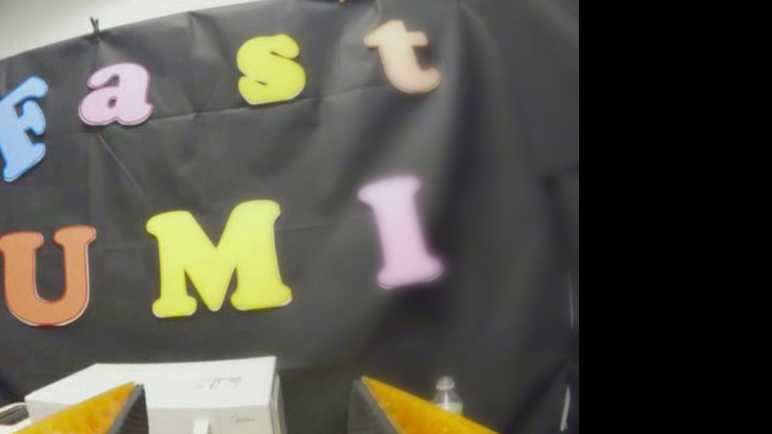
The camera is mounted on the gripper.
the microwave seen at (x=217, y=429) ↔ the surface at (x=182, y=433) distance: 2.2 in
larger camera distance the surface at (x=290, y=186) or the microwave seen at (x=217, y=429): the surface at (x=290, y=186)
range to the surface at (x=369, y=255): 38.2 in
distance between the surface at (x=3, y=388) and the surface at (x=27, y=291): 13.3 in
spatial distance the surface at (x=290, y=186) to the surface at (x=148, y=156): 15.5 in
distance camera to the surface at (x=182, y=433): 20.8 in
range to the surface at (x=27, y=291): 36.5 in
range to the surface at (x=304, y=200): 40.5 in
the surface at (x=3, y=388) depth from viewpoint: 33.0 in
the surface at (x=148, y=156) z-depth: 41.6 in
